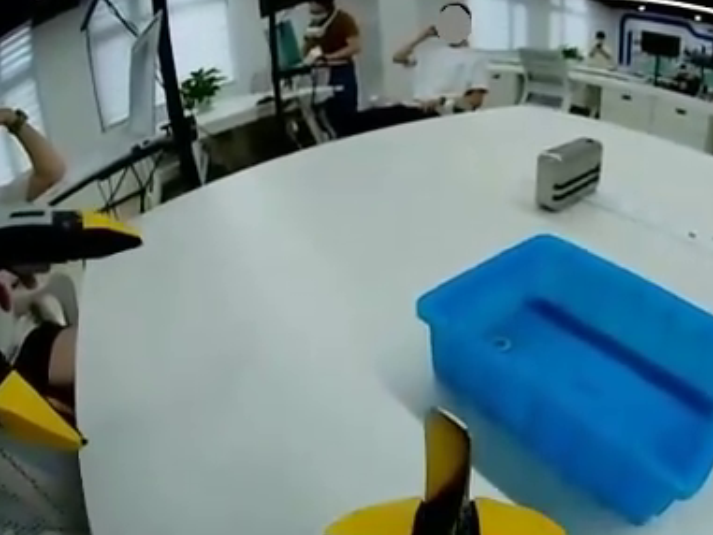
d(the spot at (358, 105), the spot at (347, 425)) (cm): 247.4
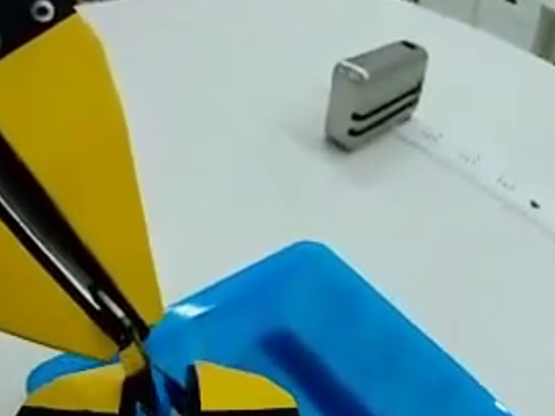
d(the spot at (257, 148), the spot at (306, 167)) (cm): 4.0
